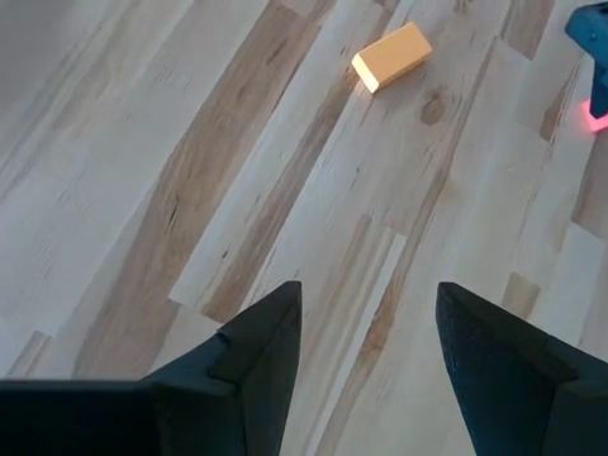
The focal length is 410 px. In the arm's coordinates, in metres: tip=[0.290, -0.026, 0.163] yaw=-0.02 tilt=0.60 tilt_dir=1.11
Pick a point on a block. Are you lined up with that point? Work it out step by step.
Block: at (399, 51)
Going straight down, the gripper lands at: (282, 307)
Offset right in the picture ≈ 0.083 m
Offset up in the picture ≈ 0.193 m
Picture right, in the arm's axes = (cos(yaw), sin(yaw)) = (cos(-0.02), sin(-0.02)) = (1.000, -0.020)
Picture up, in the arm's axes = (-sin(yaw), cos(yaw)) = (0.020, 1.000)
Move = offset right · picture right + offset up · picture up = 0.083 · (1.000, -0.020) + 0.193 · (0.020, 1.000) = (0.087, 0.191) m
Goal = tip + move = (0.290, -0.026) + (0.087, 0.191) = (0.377, 0.165) m
Length of the move = √(0.087² + 0.191²) = 0.210 m
Lined up (within 0.02 m)? 0.210 ≥ 0.02, so no
